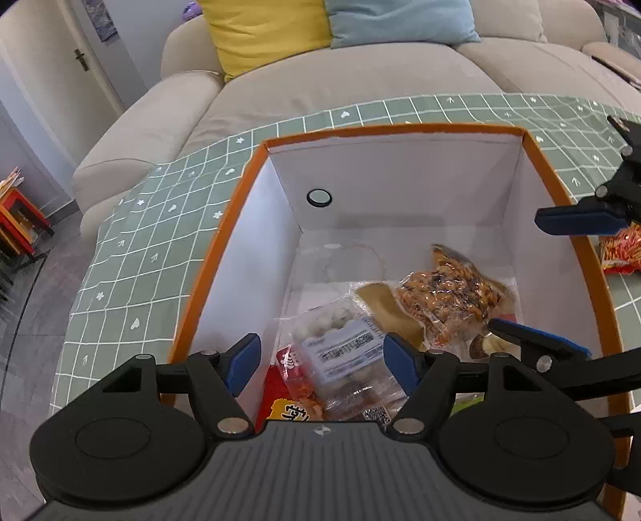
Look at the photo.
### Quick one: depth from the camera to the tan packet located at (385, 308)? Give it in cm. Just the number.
20.3

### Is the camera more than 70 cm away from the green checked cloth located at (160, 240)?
Nope

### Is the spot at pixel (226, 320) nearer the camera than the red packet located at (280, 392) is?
Yep

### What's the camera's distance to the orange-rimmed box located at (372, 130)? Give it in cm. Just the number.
20.3

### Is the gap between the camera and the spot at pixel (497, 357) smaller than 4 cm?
Nope

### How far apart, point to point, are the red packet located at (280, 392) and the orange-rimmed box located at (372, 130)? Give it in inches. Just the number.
8.0

